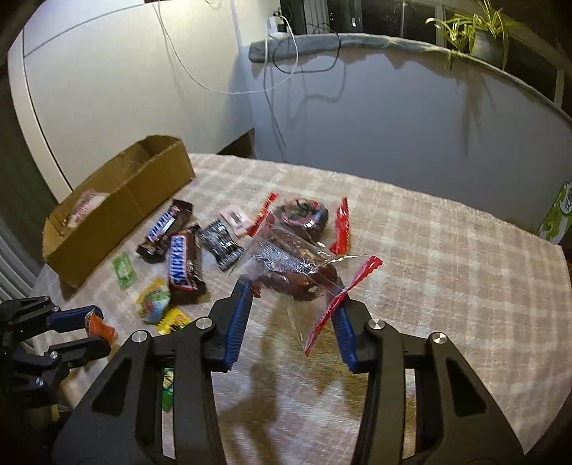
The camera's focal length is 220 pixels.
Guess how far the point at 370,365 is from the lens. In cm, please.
6.3 cm.
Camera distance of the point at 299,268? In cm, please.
10.4 cm.
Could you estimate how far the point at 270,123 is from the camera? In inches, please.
28.5 in.
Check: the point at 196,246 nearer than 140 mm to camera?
No.
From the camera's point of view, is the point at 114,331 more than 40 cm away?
No.
